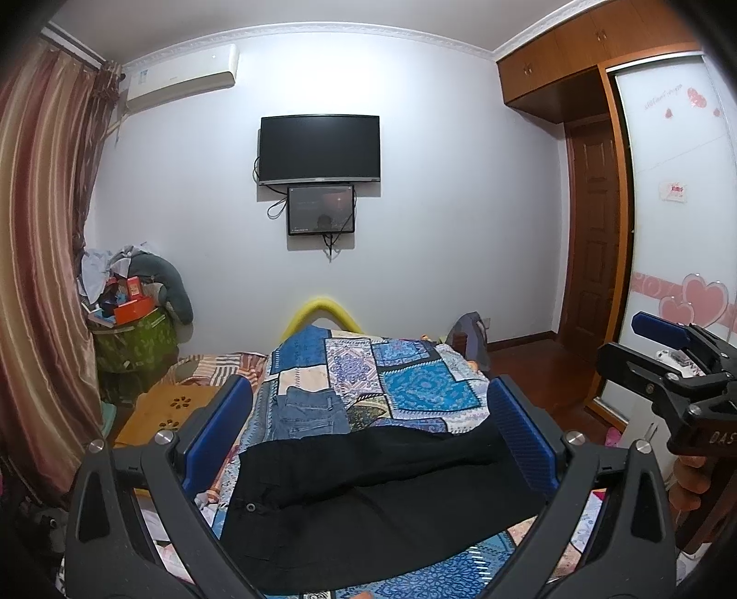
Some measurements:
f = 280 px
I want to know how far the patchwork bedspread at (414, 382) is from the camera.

0.85 meters

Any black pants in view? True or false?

true

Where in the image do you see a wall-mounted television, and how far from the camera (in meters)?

(319, 147), 1.48 meters

